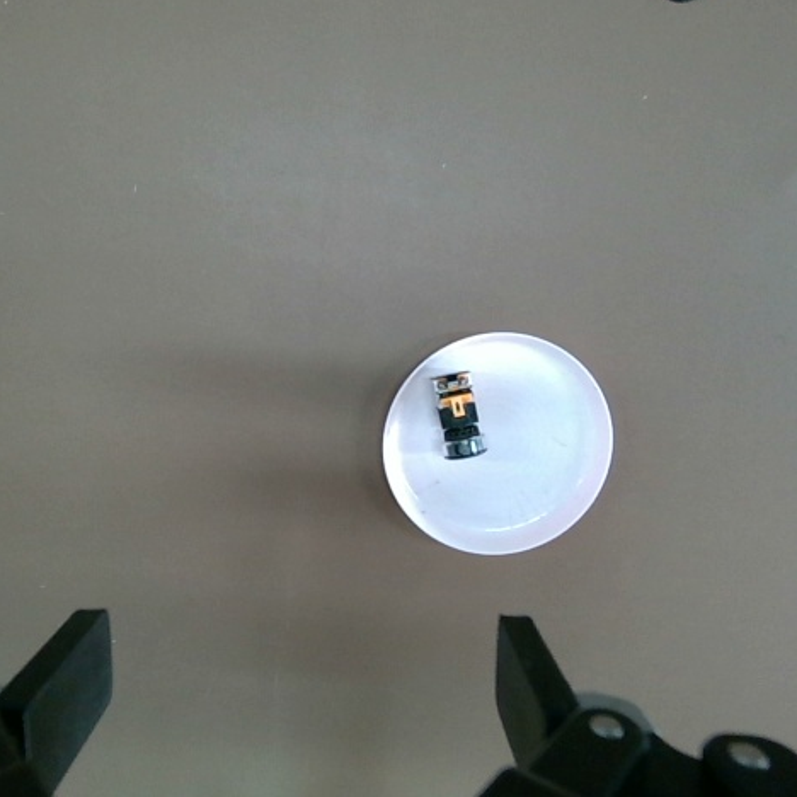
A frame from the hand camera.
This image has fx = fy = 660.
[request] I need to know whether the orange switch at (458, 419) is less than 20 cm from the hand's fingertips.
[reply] nope
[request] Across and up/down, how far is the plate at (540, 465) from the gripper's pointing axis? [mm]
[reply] right 170 mm, down 47 mm
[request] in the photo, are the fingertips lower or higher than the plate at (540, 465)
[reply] lower
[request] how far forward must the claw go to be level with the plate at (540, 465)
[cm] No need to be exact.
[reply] about 38 cm
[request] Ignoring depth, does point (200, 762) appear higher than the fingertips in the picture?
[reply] nope
